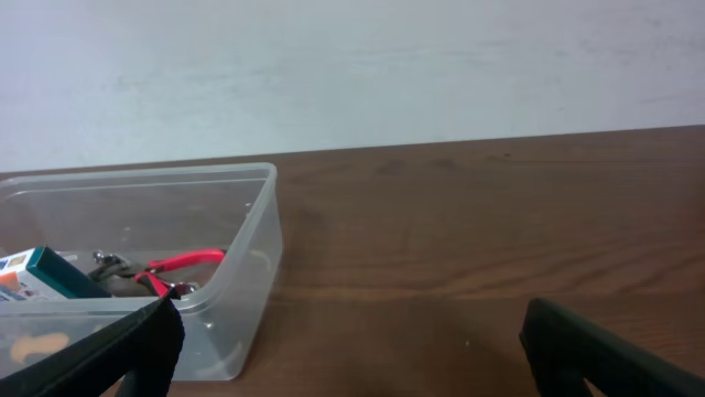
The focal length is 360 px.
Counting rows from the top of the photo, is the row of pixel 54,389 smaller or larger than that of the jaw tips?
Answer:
Larger
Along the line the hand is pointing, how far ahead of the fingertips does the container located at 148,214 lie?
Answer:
275 mm
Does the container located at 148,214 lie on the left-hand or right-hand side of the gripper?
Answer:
Left
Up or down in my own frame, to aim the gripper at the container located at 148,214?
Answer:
Down
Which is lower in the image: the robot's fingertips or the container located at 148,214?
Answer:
The robot's fingertips
